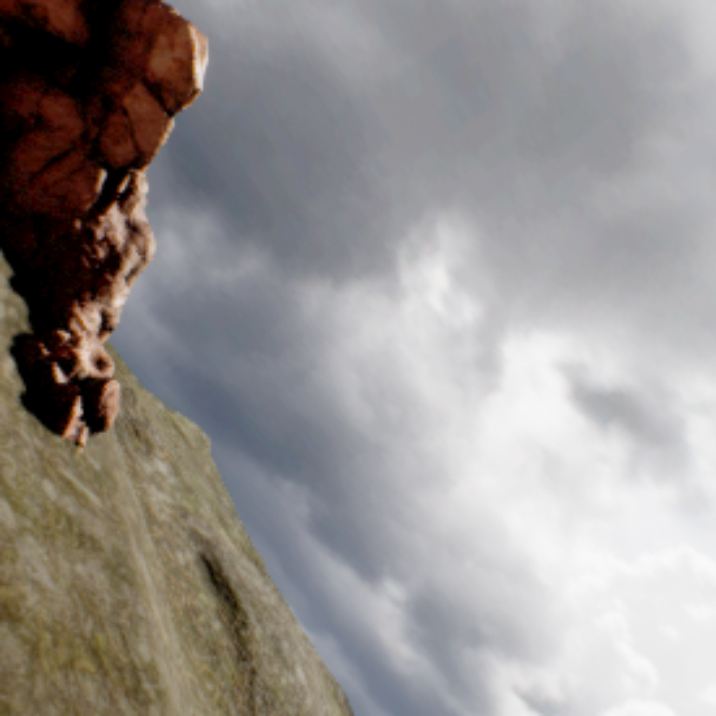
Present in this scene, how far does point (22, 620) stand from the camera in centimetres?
1608

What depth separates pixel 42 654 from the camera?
52.8 feet

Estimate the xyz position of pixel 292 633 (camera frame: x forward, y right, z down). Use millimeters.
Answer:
(49803, -3859, 16643)

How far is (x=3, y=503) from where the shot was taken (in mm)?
17488

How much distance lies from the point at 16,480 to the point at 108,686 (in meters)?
4.82

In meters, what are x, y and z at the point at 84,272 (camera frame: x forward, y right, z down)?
(25.59, -8.13, -2.50)

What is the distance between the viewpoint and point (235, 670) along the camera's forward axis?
1514 inches

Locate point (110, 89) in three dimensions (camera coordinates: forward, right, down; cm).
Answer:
(2407, -689, -745)

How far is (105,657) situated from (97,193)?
13.3 metres

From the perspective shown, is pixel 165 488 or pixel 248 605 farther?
pixel 165 488

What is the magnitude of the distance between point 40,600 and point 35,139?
41.0ft

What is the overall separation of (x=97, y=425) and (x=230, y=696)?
17.9 m

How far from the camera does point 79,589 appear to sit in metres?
18.6

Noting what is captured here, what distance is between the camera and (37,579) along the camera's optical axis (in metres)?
17.3

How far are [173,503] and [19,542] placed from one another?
103ft

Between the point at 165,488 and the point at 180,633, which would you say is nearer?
the point at 180,633

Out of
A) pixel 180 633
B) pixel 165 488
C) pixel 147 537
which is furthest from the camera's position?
pixel 165 488

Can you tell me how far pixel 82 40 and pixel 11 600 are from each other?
1510cm

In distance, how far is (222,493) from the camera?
75.9m

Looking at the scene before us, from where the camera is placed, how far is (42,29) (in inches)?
904

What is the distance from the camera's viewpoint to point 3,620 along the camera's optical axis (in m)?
15.6

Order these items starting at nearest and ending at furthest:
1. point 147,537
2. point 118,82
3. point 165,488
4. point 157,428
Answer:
point 118,82, point 147,537, point 165,488, point 157,428
